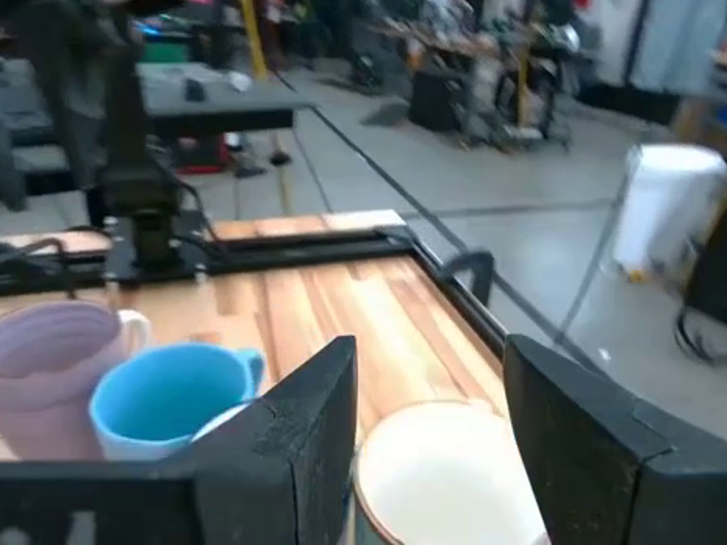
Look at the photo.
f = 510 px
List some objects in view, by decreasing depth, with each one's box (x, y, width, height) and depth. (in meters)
- blue mug: [89, 342, 175, 119]; 0.335 m
- white cup: [347, 401, 200, 144]; 0.235 m

